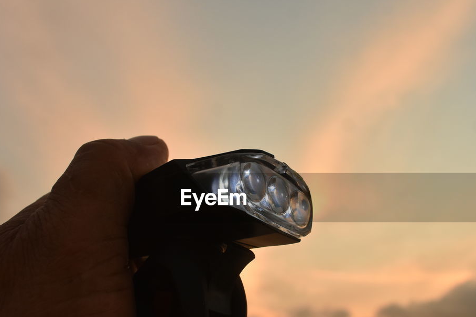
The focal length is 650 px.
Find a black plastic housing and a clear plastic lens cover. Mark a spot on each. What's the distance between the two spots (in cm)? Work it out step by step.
Black plastic housing: pixel (193, 257), depth ≈ 23.3 cm
Clear plastic lens cover: pixel (260, 188), depth ≈ 22.9 cm
Offset across the image ≈ 3.4 cm
Depth offset = 23.3 - 22.9 = 0.4 cm
Straight-line distance = sqrt(offset across the image^2 + depth offset^2) = sqrt(3.4^2 + 0.4^2) = 3.4 cm
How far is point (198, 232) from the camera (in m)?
0.231
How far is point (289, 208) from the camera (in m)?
0.242
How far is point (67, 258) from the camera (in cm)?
21.7
